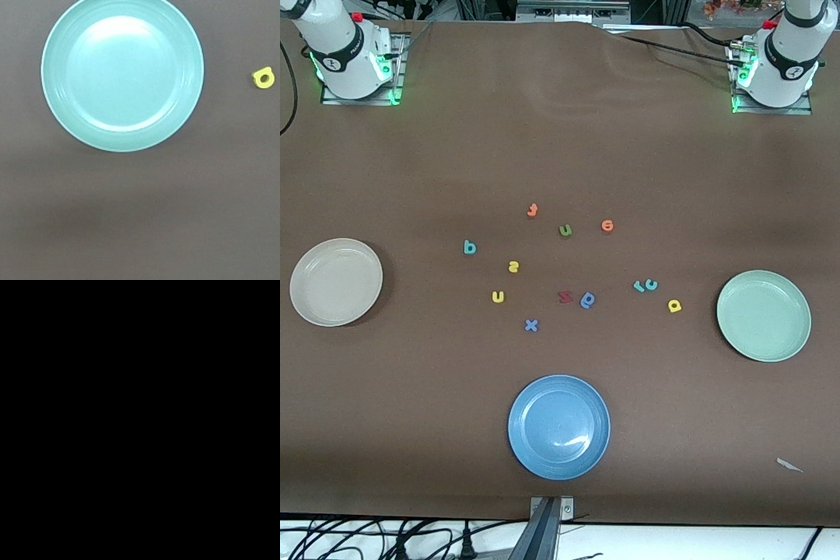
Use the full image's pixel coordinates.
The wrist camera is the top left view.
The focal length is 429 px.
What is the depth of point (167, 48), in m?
0.530
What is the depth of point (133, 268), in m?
0.601
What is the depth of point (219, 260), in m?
0.600
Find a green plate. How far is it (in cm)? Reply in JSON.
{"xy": [122, 71], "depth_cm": 53.7}
